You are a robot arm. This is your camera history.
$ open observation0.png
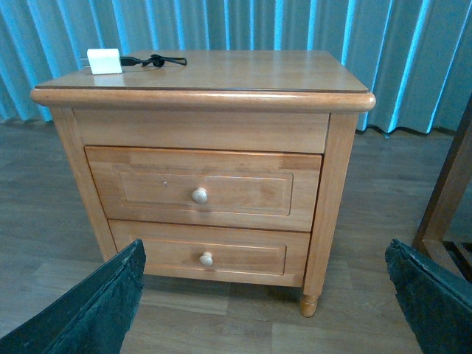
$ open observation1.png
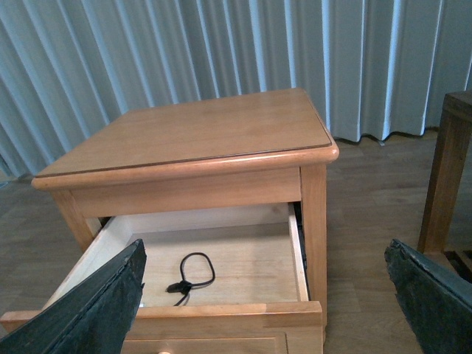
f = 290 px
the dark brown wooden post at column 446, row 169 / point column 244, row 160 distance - 19.7 inches
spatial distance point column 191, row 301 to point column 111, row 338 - 16.2 inches
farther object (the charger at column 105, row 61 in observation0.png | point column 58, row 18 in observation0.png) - point column 58, row 18 in observation0.png
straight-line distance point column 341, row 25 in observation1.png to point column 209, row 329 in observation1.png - 53.9 inches
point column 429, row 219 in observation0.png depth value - 28.5 inches
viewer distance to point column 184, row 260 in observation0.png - 22.7 inches
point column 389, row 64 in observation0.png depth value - 52.8 inches
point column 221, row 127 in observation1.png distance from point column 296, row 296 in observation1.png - 12.5 inches
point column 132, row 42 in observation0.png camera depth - 56.4 inches
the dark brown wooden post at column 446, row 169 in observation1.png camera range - 25.2 inches
